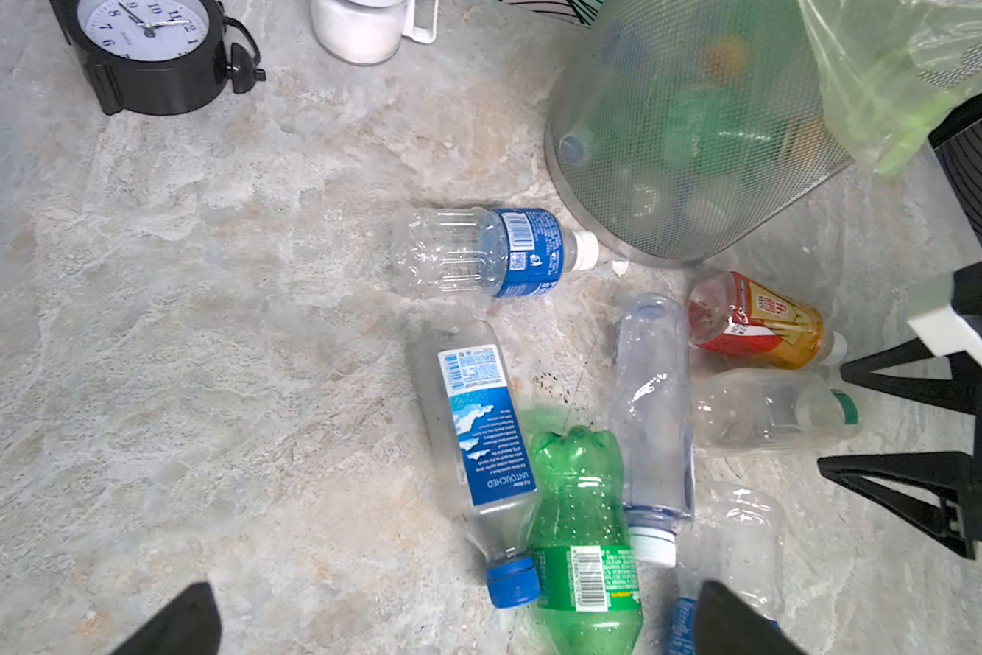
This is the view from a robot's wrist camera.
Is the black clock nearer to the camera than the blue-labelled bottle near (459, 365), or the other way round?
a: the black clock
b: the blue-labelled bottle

b: the blue-labelled bottle

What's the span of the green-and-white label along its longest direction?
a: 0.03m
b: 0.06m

b: 0.06m

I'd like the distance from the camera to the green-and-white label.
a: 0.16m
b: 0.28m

b: 0.28m

